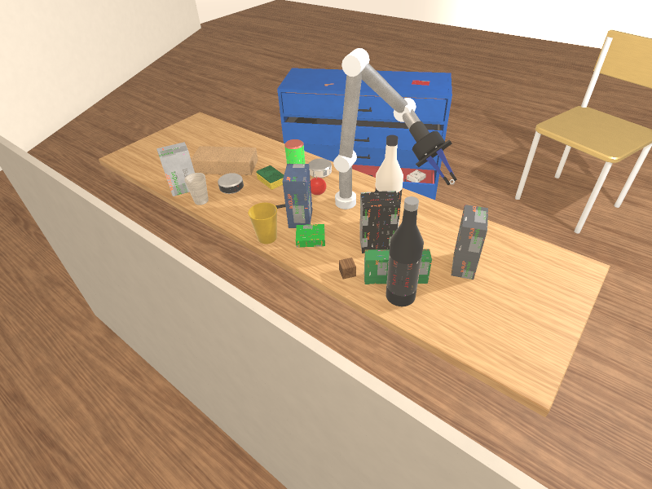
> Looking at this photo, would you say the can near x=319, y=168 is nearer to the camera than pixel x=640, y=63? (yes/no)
Yes
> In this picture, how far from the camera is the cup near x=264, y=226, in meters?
1.21 metres, roughly.
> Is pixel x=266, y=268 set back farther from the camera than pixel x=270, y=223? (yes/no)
Yes
